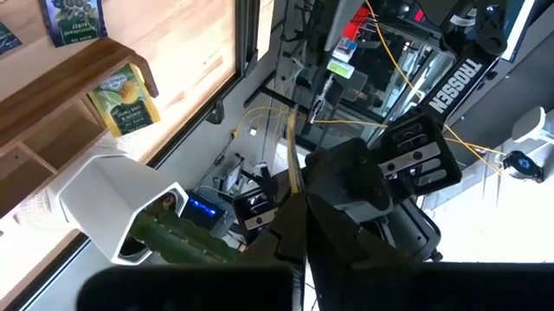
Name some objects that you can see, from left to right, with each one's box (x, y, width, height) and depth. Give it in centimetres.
- green yellow tea packet: [39, 0, 68, 48]; 30.1 cm
- white hexagonal pot: [47, 148, 141, 117]; 36.4 cm
- green yellow tea packet: [88, 64, 71, 72]; 36.7 cm
- green cactus: [130, 208, 111, 55]; 37.8 cm
- black device with display: [181, 191, 45, 40]; 299.8 cm

